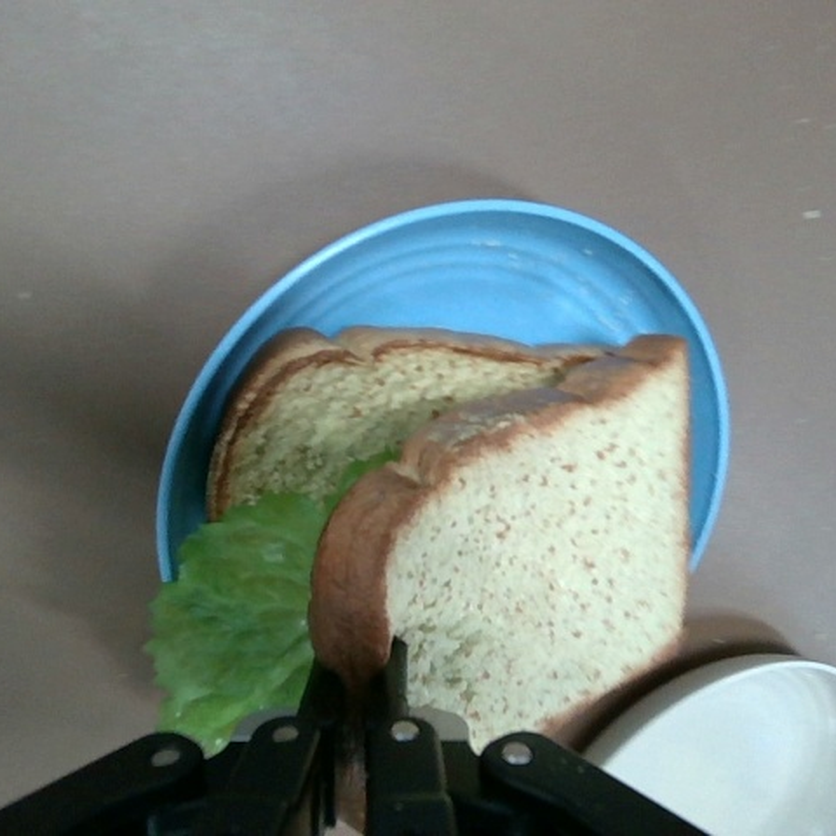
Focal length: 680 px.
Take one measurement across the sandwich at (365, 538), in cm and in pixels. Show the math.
True span ≈ 14.3 cm
Edge pixels: (192, 538), (688, 538)
Span in the image = 688 − 192 = 496 px
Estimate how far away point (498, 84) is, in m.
0.204
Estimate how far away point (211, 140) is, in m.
0.187
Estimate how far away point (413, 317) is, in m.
0.215
